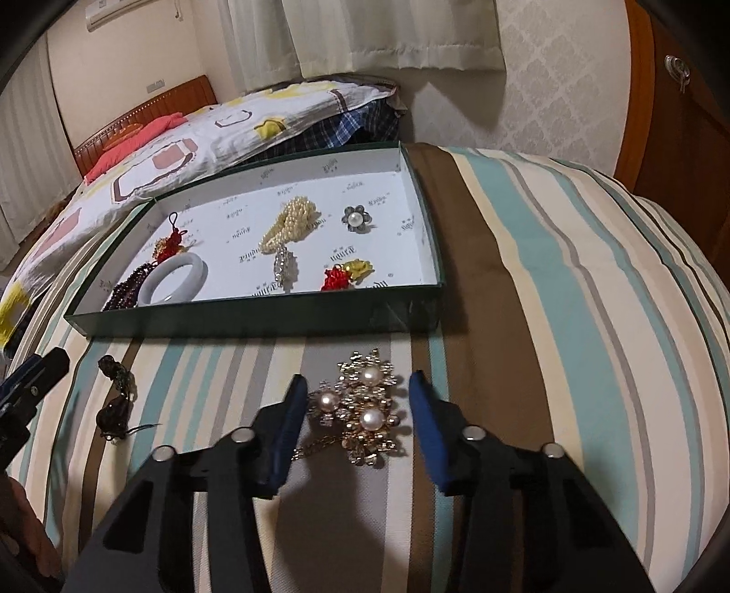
Operator: Let me know the depth of pixel <348, 374>.
Robot: Somewhere near 12.7 cm.
Operator: Where along the depth axis is pixel <422, 527>, counting from the camera?
Robot: Around 8.4 cm.
Operator: Which is at less depth: pixel <254, 170> or pixel <198, 136>?
Robot: That's pixel <254, 170>.
Operator: How far is pixel <351, 190> located from pixel <357, 302>?
Robot: Roughly 16.8 cm in a straight line.
